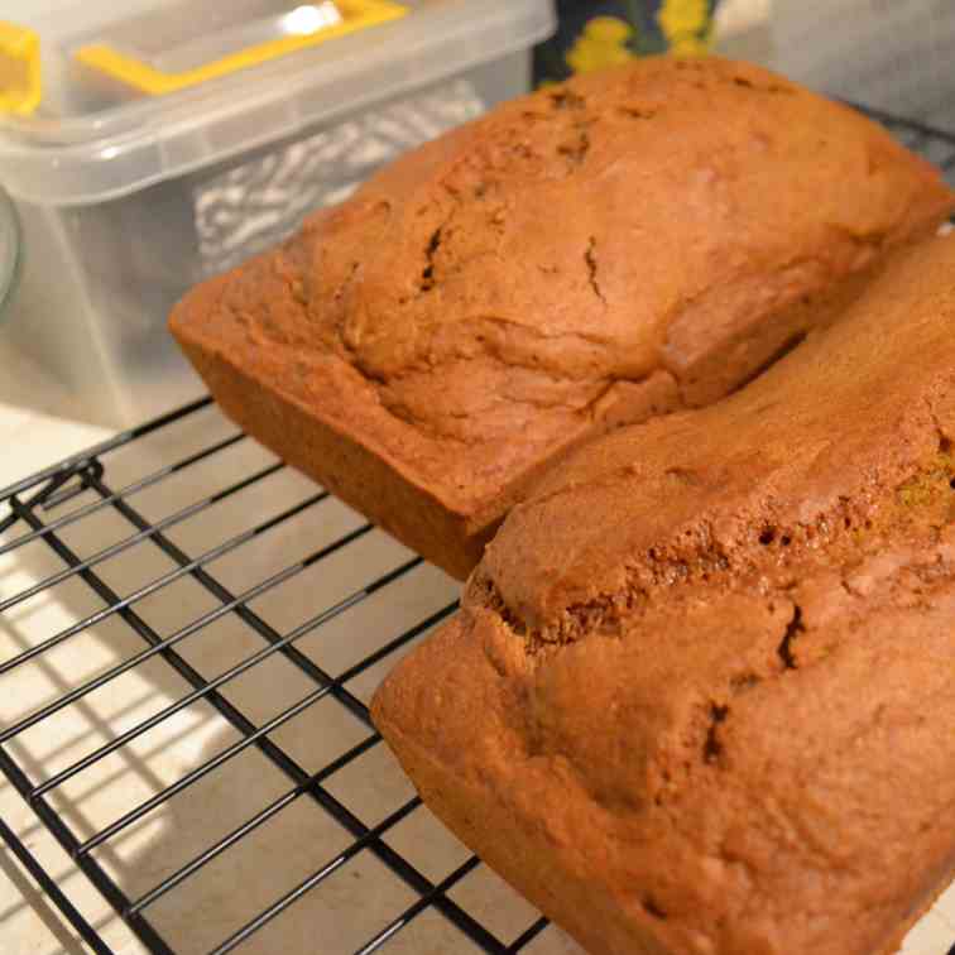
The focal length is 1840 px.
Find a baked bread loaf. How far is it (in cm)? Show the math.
Location: (551, 286)
Edge pixels: (229, 412), (898, 147)
Apparent size = √((898 - 229)² + (412 - 147)²) = 720 px
Actual size ≈ 19.0 cm
Depth = focal length × actual size / apparent size = 1840 × 19.0 / 720 = 48.6 cm
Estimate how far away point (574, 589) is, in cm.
39.8
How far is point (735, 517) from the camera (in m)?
0.393
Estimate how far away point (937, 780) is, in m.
0.366
